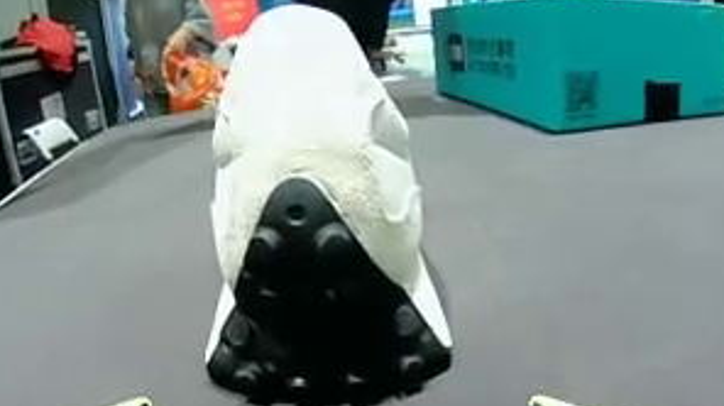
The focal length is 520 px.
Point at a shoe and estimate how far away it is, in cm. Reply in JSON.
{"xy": [326, 309], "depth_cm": 15.2}
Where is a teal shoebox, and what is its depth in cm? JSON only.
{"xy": [556, 62], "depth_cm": 46.1}
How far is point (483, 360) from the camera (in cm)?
18.2
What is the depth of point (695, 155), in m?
0.378
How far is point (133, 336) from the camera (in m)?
0.227
